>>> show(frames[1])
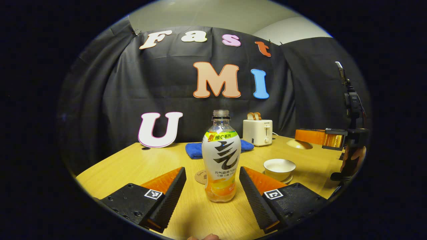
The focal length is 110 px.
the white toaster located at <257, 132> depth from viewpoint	0.47 meters
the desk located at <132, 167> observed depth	0.25 meters
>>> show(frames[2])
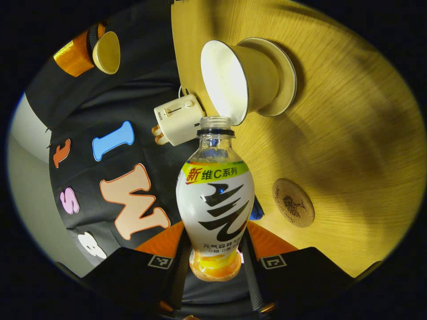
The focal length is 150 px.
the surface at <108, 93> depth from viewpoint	0.59 meters
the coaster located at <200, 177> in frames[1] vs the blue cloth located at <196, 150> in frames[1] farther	the blue cloth
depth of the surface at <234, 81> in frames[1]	0.72 meters
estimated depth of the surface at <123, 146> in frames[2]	0.61 meters
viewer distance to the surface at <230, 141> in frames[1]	0.13 meters
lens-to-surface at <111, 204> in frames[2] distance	0.54 meters
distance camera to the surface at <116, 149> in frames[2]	0.61 meters
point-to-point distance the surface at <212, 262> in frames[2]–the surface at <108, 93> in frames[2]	0.98 meters
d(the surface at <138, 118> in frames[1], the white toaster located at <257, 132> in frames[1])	0.68 meters
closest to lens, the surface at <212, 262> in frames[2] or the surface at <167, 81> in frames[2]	the surface at <212, 262> in frames[2]
